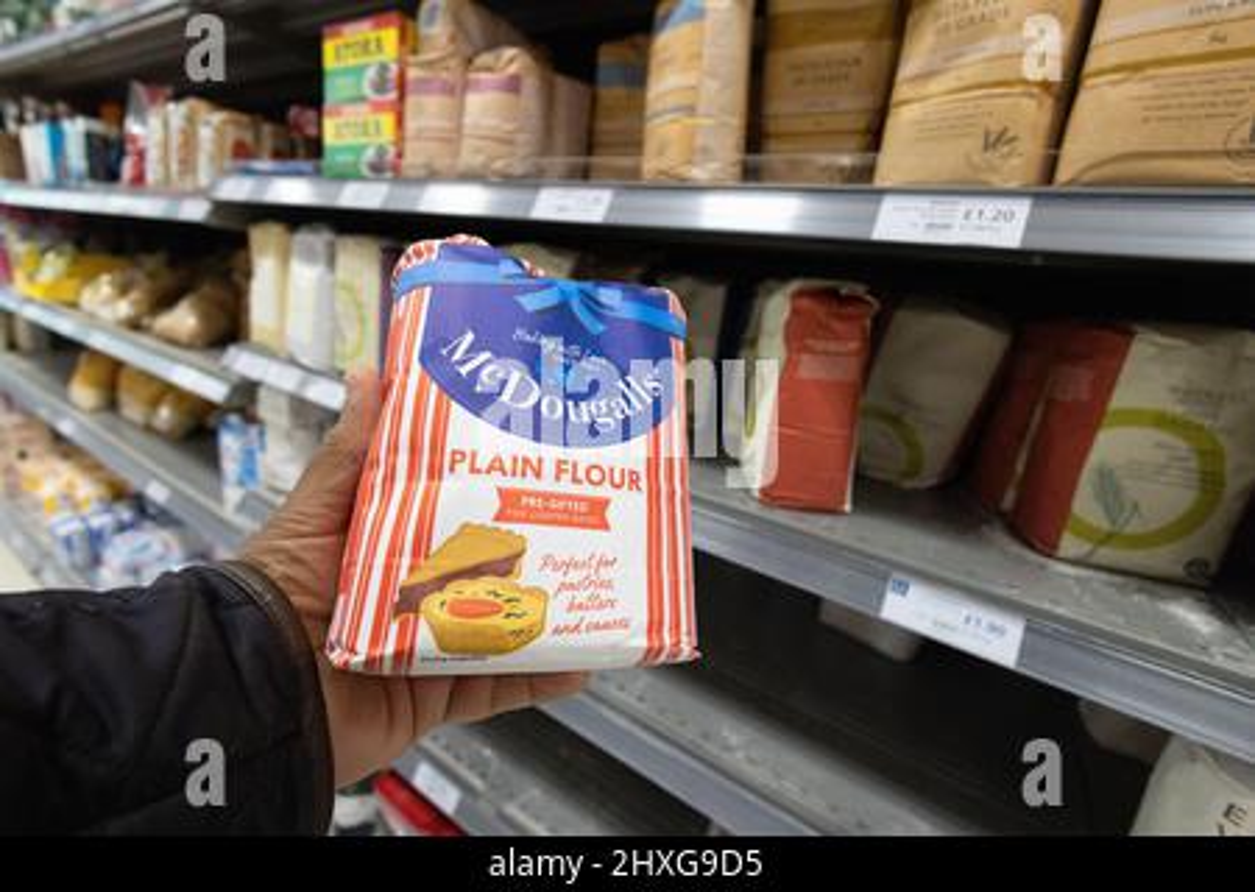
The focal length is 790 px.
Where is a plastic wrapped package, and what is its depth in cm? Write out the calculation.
Position in the image: (807, 391)
Endpoints: (796, 505), (818, 282)
Size in pixels = √((818 - 796)² + (505 - 282)²) = 224 px
Real size ≈ 15.9 cm
Depth = focal length × real size / size in pixels = 790 × 15.9 / 224 = 56.1 cm
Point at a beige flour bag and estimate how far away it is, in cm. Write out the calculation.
Position in the image: (927, 391)
Endpoints: (891, 480), (960, 308)
Size in pixels = √((960 - 891)² + (480 - 308)²) = 185 px
Real size ≈ 14.4 cm
Depth = focal length × real size / size in pixels = 790 × 14.4 / 185 = 61.5 cm
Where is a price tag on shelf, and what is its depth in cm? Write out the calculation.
Position in the image: (952, 221)
Endpoints: (877, 218), (1027, 221)
Size in pixels = √((1027 - 877)² + (221 - 218)²) = 150 px
Real size ≈ 8.5 cm
Depth = focal length × real size / size in pixels = 790 × 8.5 / 150 = 44.8 cm
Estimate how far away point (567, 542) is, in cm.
38.6
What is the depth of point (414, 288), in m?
0.404
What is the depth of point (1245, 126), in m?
0.379
